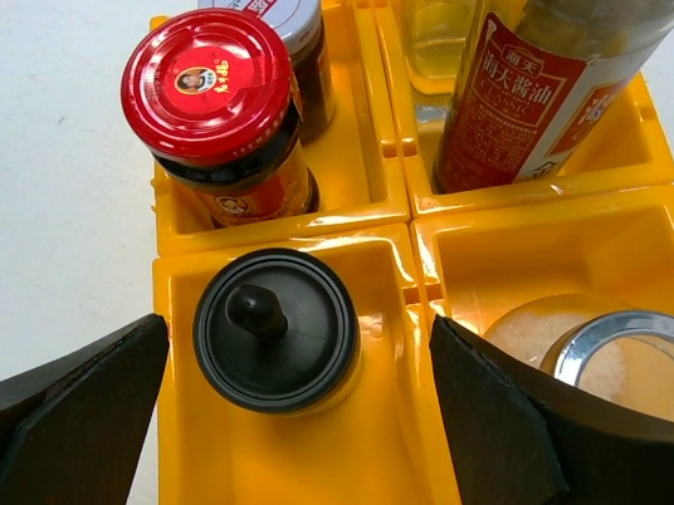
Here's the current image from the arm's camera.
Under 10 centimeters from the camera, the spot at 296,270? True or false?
false
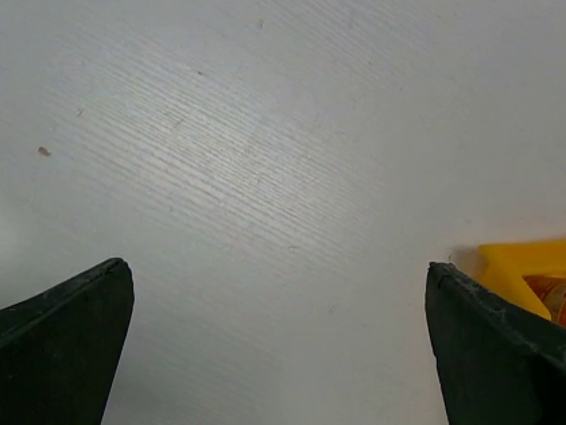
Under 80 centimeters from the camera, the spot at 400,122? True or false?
true
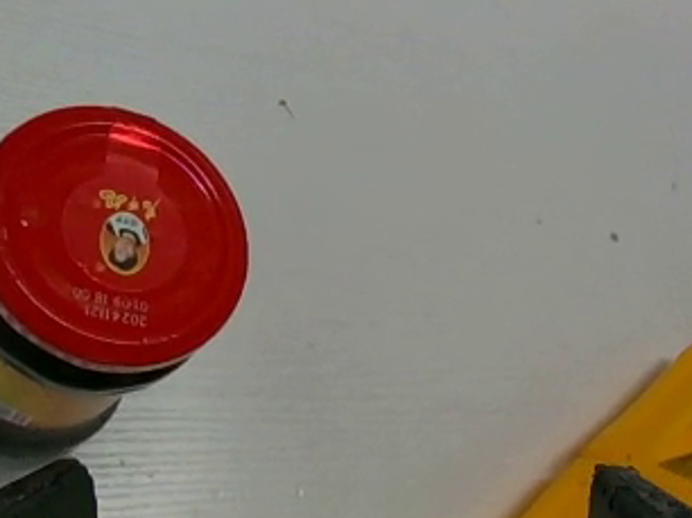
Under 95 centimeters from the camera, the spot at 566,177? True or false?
true
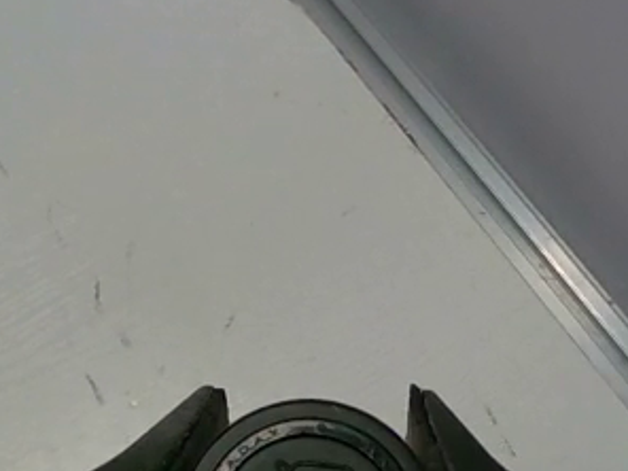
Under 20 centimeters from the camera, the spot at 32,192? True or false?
false
